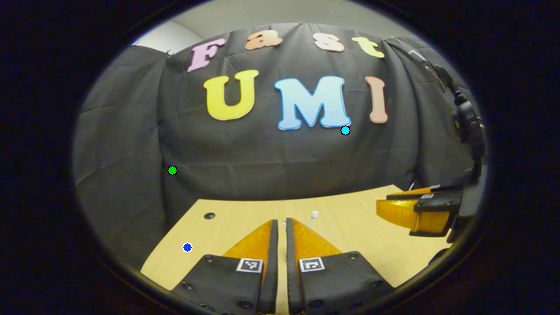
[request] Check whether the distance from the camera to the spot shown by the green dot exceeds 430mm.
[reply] Yes
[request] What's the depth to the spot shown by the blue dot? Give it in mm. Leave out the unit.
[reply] 346
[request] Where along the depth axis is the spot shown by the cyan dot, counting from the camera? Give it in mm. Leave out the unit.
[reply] 699
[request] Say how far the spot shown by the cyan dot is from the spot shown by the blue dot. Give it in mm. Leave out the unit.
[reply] 978
